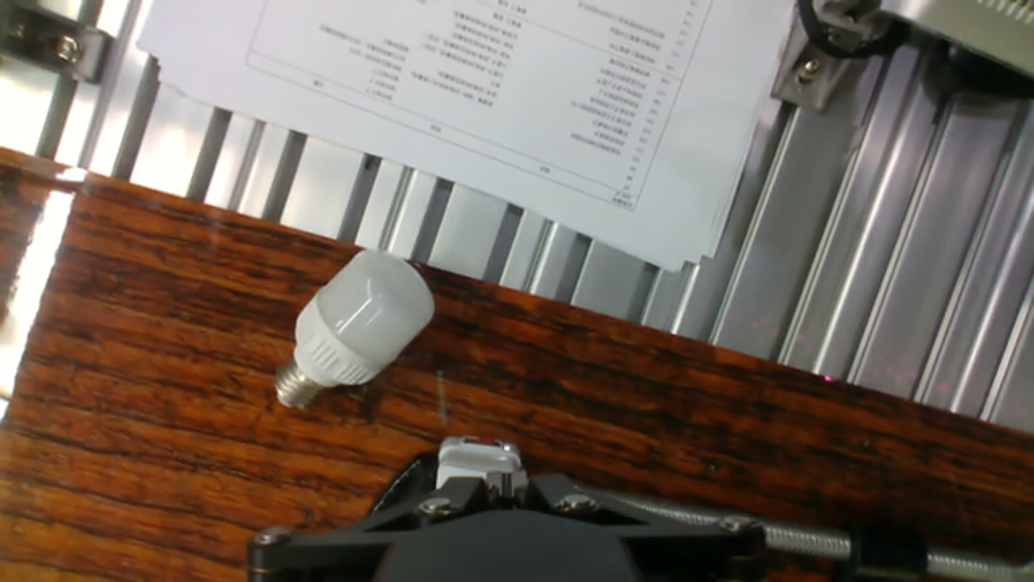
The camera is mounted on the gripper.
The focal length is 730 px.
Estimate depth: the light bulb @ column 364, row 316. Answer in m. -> 0.333 metres
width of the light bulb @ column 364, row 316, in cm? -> 4.6 centimetres
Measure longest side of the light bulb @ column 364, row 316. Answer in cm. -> 9.5 centimetres
